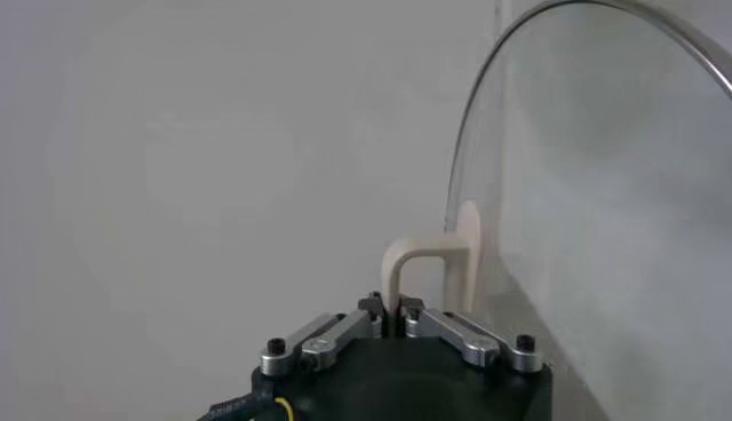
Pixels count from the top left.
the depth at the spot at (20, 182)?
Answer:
58.0 cm
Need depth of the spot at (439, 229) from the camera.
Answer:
61.9 cm
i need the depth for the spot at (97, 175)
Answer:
58.3 cm
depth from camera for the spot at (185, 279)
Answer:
65.0 cm
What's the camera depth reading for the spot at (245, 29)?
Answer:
51.5 cm
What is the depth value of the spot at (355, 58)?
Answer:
53.0 cm
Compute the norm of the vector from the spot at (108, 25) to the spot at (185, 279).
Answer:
39.9 cm
